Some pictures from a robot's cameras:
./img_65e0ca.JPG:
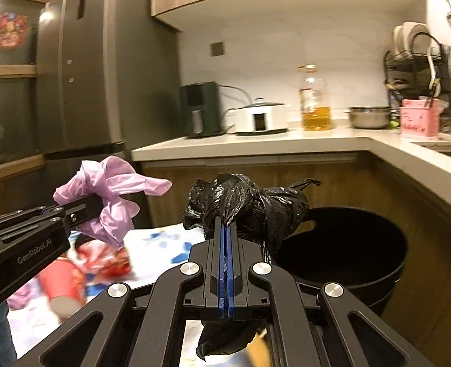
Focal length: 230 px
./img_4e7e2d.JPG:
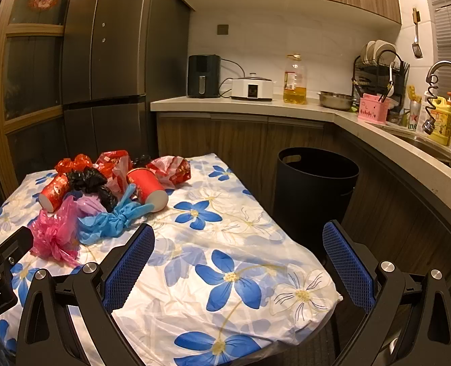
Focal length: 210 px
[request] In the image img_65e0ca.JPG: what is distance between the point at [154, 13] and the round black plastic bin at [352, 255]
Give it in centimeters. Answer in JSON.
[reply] {"answer_cm": 137.5}
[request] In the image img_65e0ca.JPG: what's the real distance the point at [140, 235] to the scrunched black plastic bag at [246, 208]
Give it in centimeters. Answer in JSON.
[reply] {"answer_cm": 47.8}
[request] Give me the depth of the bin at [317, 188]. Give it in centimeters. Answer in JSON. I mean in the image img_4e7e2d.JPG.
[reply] {"answer_cm": 41.1}
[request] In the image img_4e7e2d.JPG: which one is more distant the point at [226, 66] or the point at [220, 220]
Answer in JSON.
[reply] {"answer": "point at [226, 66]"}
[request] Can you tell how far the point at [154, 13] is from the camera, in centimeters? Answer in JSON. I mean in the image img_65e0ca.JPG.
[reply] {"answer_cm": 96.6}
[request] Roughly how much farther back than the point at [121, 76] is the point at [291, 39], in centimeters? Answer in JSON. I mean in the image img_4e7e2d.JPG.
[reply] {"answer_cm": 32.7}
